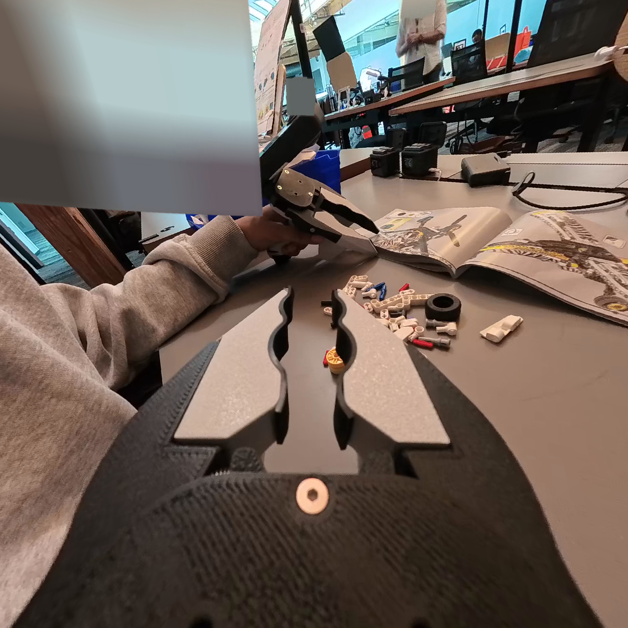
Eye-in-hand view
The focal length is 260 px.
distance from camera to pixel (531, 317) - 8.6 inches
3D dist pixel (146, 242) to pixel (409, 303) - 23.5 inches
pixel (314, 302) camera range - 12.3 inches
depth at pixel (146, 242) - 23.4 inches
